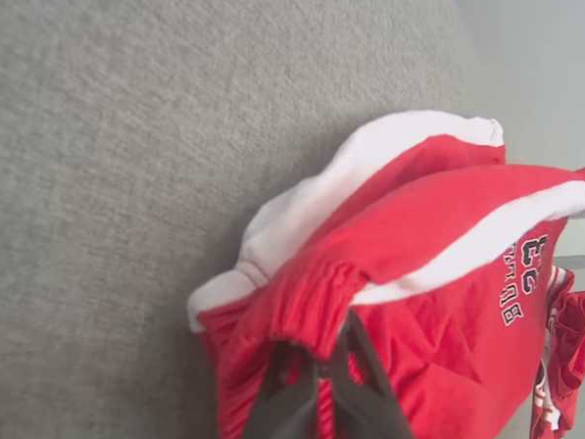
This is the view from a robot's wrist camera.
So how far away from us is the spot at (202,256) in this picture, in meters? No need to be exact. Looks like 0.14 meters.
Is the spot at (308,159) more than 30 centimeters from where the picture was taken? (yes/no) no
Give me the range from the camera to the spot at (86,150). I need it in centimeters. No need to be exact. 11 centimeters.
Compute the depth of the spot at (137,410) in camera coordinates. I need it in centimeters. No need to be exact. It's about 11 centimeters away.
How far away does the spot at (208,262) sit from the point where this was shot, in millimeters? Looks like 141 millimeters.
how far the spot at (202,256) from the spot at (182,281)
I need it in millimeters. About 11 millimeters, straight-line.
